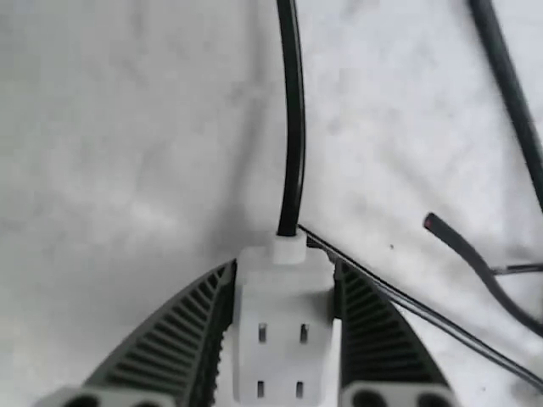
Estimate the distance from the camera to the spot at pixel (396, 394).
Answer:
7.2cm
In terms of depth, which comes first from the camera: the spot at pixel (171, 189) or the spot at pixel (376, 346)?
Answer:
the spot at pixel (376, 346)
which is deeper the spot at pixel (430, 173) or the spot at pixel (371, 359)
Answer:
the spot at pixel (430, 173)
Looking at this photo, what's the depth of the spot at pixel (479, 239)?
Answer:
14.7cm
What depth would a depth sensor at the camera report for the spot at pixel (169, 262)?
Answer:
15.7cm
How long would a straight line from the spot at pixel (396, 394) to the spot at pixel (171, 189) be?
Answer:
9.9cm
